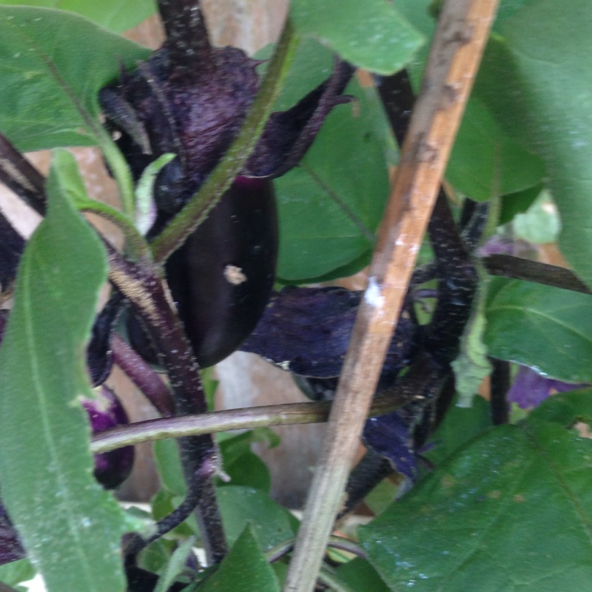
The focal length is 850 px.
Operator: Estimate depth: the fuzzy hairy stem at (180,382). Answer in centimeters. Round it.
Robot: Depth: 34 cm.
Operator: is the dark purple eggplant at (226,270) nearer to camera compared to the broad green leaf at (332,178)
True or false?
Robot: True.
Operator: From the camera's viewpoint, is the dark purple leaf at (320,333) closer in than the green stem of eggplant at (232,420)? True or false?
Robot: False.
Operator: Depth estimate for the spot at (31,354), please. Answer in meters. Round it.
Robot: The depth is 0.27 m.
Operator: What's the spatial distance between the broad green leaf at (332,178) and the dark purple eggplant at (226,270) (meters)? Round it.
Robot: approx 0.14 m
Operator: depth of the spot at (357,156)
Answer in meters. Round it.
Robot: Looks like 0.46 m.
